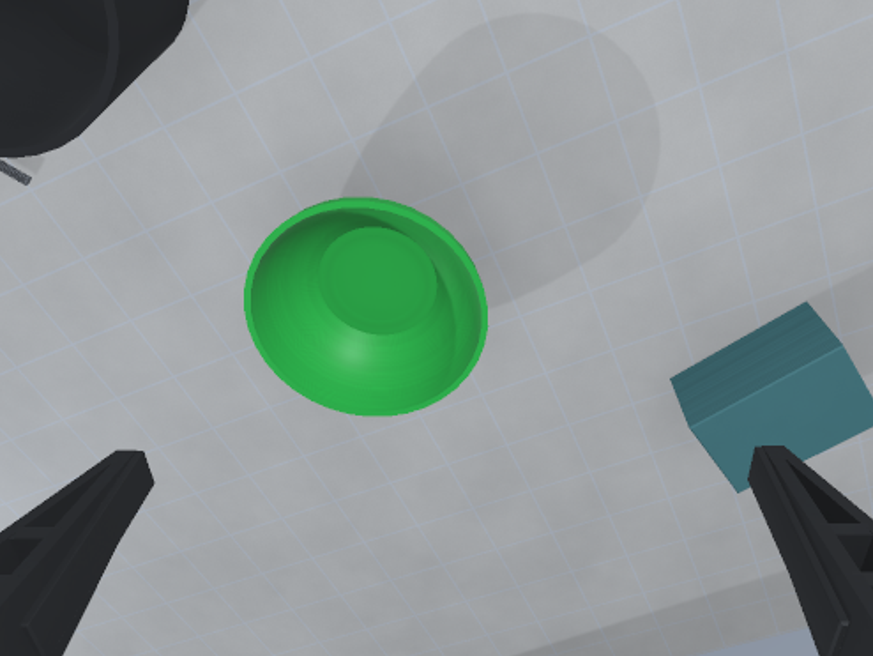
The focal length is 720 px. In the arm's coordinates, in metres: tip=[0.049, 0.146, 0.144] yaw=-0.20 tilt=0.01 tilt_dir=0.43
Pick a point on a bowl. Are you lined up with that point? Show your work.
Bowl: pixel (366, 306)
Where the gripper would land: (474, 137)
Gap right in the picture ≈ -0.056 m
Gap up in the picture ≈ -0.083 m
Picture right, in the arm's axes = (cos(yaw), sin(yaw)) = (cos(-0.20), sin(-0.20)) = (0.980, -0.199)
Picture up, in the arm's axes = (-sin(yaw), cos(yaw)) = (0.199, 0.980)
Move = gap right × picture right + gap up × picture up = -0.056 × (0.980, -0.199) + (-0.083) × (0.199, 0.980) = (-0.071, -0.070) m
Goal = tip + move = (0.049, 0.146) + (-0.071, -0.070) = (-0.022, 0.076) m
Length of the move = √((-0.071)² + (-0.070)²) = 0.100 m
Lined up (within 0.02 m)? 0.100 ≥ 0.02, so no
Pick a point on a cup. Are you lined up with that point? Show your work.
Cup: pixel (39, 32)
Where the gripper would land: (474, 137)
Gap right in the picture ≈ -0.171 m
Gap up in the picture ≈ 0.047 m
Picture right, in the arm's axes = (cos(yaw), sin(yaw)) = (cos(-0.20), sin(-0.20)) = (0.980, -0.199)
Picture up, in the arm's axes = (-sin(yaw), cos(yaw)) = (0.199, 0.980)
Move = gap right × picture right + gap up × picture up = -0.171 × (0.980, -0.199) + 0.047 × (0.199, 0.980) = (-0.158, 0.080) m
Goal = tip + move = (0.049, 0.146) + (-0.158, 0.080) = (-0.109, 0.226) m
Length of the move = √((-0.158)² + 0.080²) = 0.177 m
Lined up (within 0.02 m)? 0.177 ≥ 0.02, so no
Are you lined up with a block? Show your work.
Block: pixel (774, 395)
Where the gripper would land: (474, 137)
Gap right in the picture ≈ 0.140 m
Gap up in the picture ≈ -0.110 m
Picture right, in the arm's axes = (cos(yaw), sin(yaw)) = (cos(-0.20), sin(-0.20)) = (0.980, -0.199)
Picture up, in the arm's axes = (-sin(yaw), cos(yaw)) = (0.199, 0.980)
Move = gap right × picture right + gap up × picture up = 0.140 × (0.980, -0.199) + (-0.110) × (0.199, 0.980) = (0.115, -0.136) m
Goal = tip + move = (0.049, 0.146) + (0.115, -0.136) = (0.164, 0.010) m
Length of the move = √(0.115² + (-0.136)²) = 0.178 m
Lined up (within 0.02 m)? 0.178 ≥ 0.02, so no
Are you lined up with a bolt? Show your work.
Bolt: pixel (6, 168)
Where the gripper would land: (474, 137)
Gap right in the picture ≈ -0.211 m
Gap up in the picture ≈ -0.010 m
Picture right, in the arm's axes = (cos(yaw), sin(yaw)) = (cos(-0.20), sin(-0.20)) = (0.980, -0.199)
Picture up, in the arm's axes = (-sin(yaw), cos(yaw)) = (0.199, 0.980)
Move = gap right × picture right + gap up × picture up = -0.211 × (0.980, -0.199) + (-0.010) × (0.199, 0.980) = (-0.209, 0.032) m
Goal = tip + move = (0.049, 0.146) + (-0.209, 0.032) = (-0.160, 0.178) m
Length of the move = √((-0.209)² + 0.032²) = 0.211 m
Lined up (within 0.02 m)? 0.211 ≥ 0.02, so no
